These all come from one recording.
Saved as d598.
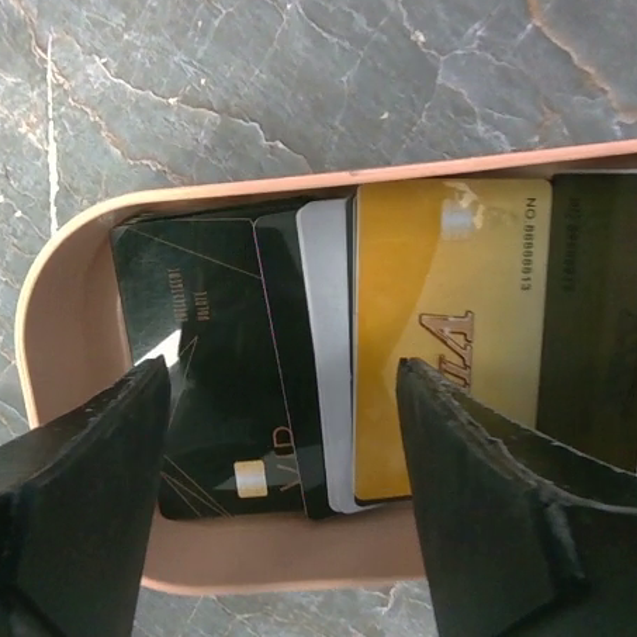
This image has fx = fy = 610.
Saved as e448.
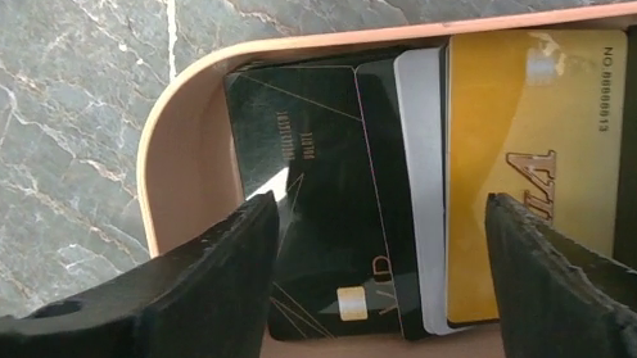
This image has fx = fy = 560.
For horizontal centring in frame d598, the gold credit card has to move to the left.
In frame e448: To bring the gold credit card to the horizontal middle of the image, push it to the left.
